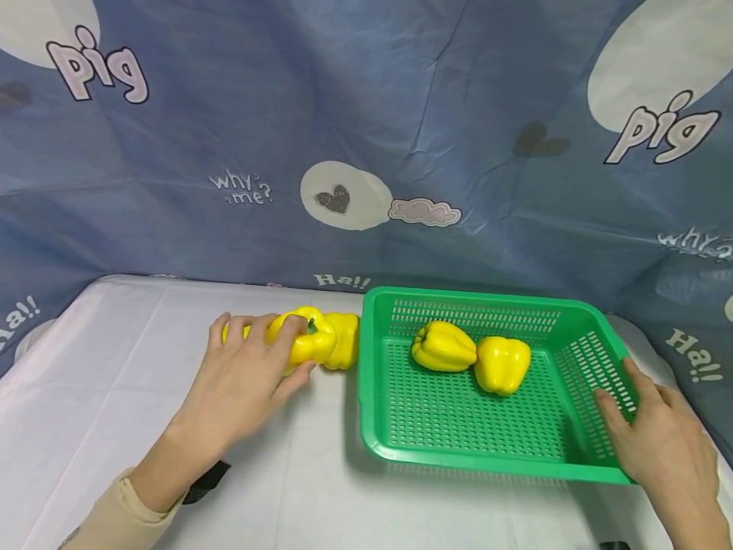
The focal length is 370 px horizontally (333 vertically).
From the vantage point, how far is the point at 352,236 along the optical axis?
0.56 meters

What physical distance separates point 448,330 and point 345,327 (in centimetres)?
15.2

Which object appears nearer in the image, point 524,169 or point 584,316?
point 524,169

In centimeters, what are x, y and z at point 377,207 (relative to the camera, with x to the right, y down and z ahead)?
(1.3, -9.9, 48.8)

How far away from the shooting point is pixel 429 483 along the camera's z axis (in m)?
0.47

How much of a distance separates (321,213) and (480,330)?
32.6 centimetres

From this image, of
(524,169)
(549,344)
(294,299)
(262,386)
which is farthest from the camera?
(294,299)

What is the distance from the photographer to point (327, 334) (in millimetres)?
416

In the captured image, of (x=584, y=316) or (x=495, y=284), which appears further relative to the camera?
(x=495, y=284)

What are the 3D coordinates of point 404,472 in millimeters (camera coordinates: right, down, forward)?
(47, 277, 470)

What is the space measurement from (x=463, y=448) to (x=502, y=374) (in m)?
0.12

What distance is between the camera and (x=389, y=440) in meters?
0.49

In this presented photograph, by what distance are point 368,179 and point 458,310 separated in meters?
0.30

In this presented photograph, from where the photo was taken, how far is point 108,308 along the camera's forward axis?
22.87 inches

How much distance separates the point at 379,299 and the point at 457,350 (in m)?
0.14

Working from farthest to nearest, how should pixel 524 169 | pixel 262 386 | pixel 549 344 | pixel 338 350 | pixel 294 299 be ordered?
pixel 294 299
pixel 549 344
pixel 338 350
pixel 524 169
pixel 262 386

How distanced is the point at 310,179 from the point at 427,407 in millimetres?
388

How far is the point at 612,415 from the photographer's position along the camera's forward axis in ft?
1.46

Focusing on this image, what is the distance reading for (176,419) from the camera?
0.29 meters

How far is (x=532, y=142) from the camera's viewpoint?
16.75 inches

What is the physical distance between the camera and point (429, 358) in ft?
1.82

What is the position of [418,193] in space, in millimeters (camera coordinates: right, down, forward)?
(62, -110, 452)

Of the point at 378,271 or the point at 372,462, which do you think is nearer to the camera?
the point at 372,462
